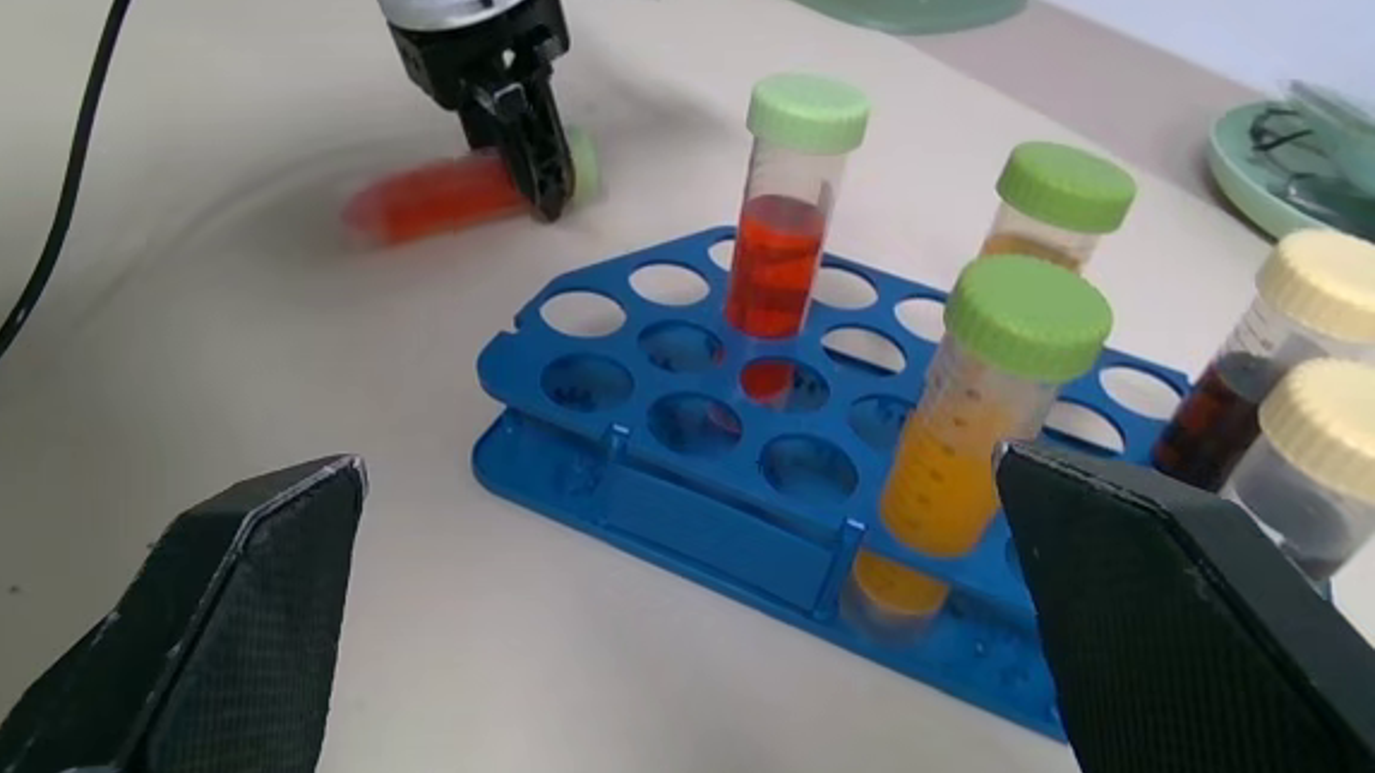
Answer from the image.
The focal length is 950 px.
Determine the physical width of the pale green cap at pixel (802, 111).
1) 0.032 meters
2) 0.127 meters
3) 0.064 meters
Answer: 1
What is the depth value of the pale green cap at pixel (802, 111)?
1) 0.534 meters
2) 0.262 meters
Answer: 2
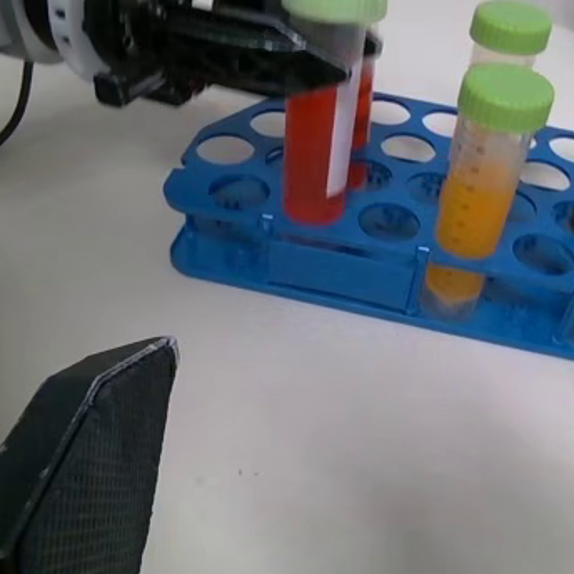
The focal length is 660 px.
What is the depth value of the pale green cap at pixel (503, 97)?
1) 0.141 meters
2) 0.235 meters
3) 0.650 meters
4) 0.391 meters
Answer: 2
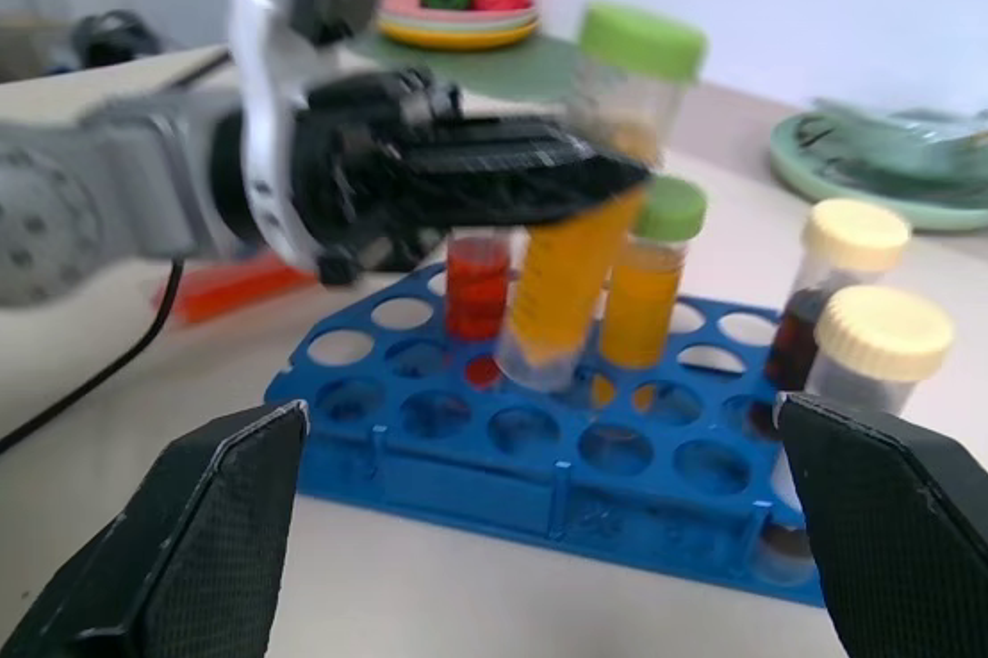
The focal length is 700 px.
What is the depth value of the pale green cap at pixel (630, 40)?
1) 0.187 meters
2) 0.322 meters
Answer: 1
